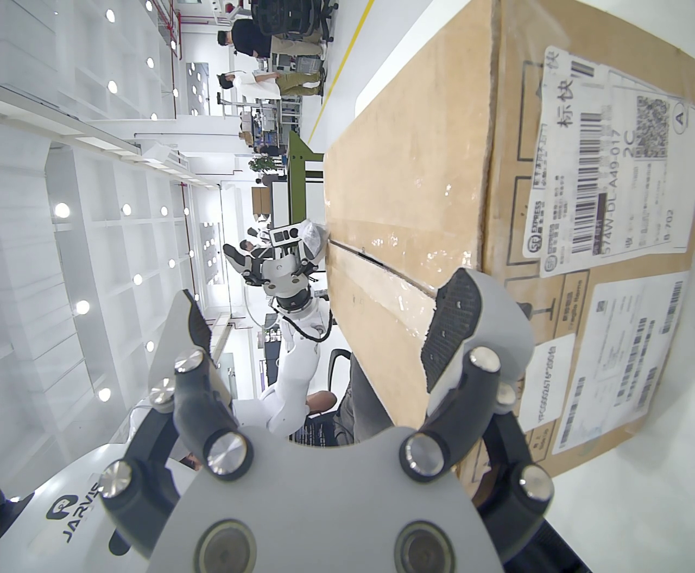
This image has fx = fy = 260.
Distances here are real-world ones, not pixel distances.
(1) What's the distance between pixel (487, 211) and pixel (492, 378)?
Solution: about 5.8 cm
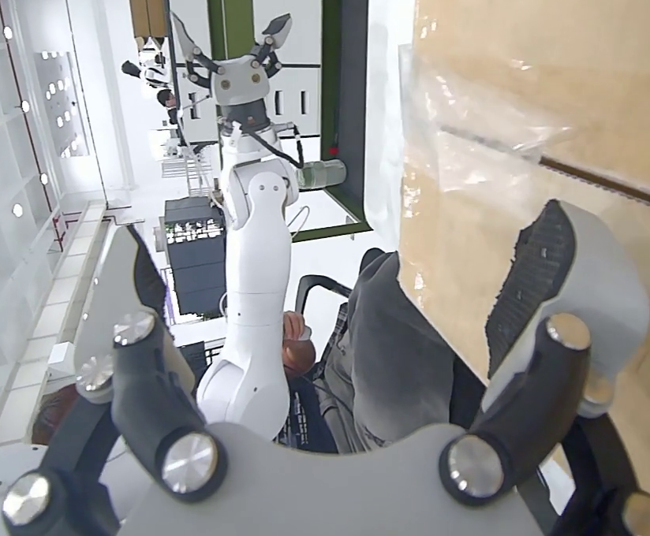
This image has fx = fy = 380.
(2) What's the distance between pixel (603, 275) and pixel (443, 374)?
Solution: about 66.2 cm
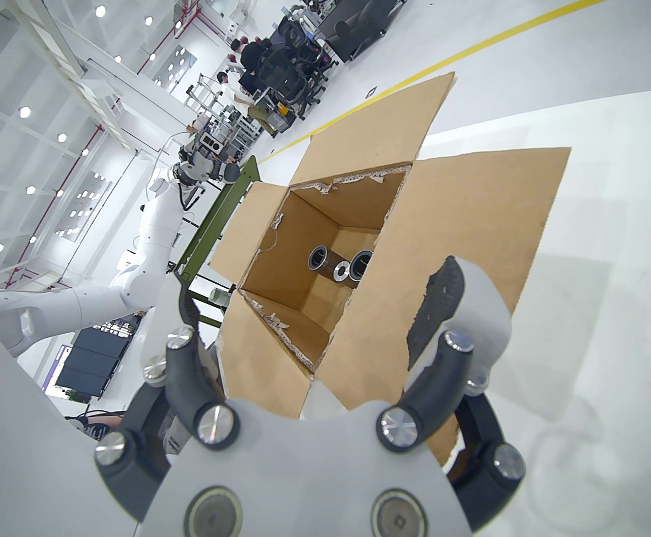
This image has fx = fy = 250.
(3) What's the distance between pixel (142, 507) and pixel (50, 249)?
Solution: about 809.0 cm
